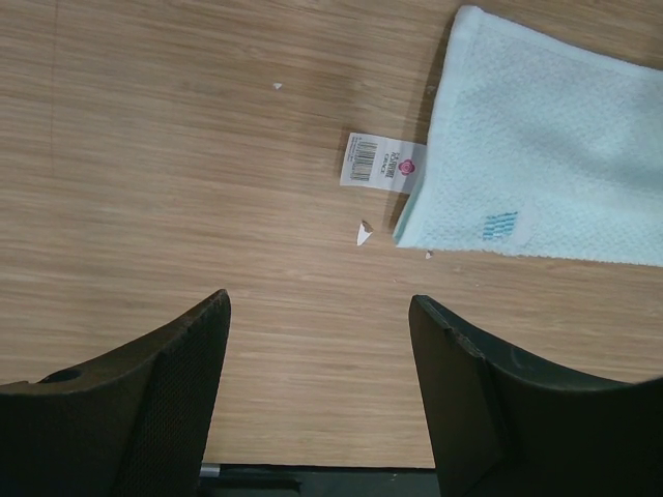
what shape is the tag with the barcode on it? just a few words a flat rectangle
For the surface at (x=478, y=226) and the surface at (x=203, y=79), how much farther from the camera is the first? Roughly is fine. 2 inches
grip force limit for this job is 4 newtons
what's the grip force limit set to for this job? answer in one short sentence the grip force limit is 4 newtons.
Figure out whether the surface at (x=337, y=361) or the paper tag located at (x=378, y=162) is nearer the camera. The paper tag located at (x=378, y=162)
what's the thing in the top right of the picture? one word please towel
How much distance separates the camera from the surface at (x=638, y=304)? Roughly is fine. 12 inches
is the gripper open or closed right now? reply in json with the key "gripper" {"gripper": "open"}
